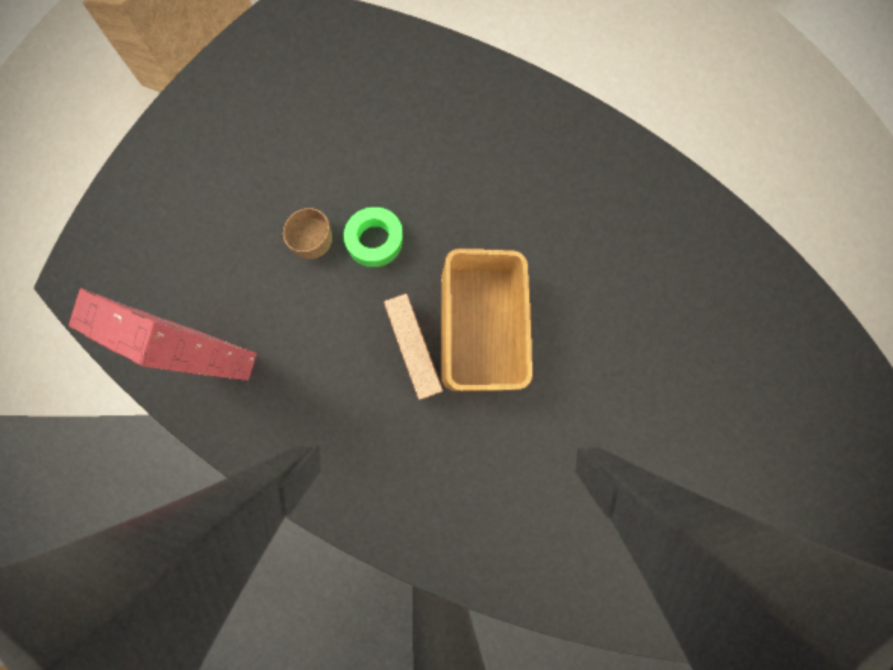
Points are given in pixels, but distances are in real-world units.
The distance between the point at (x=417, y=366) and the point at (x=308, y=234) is 6.9 inches.
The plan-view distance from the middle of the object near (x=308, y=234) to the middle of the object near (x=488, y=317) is 7.5 inches.
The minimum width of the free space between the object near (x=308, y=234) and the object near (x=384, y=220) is 0.6 inches.
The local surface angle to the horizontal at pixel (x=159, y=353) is 90°.
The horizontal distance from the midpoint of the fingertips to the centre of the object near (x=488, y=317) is 4.0 inches.
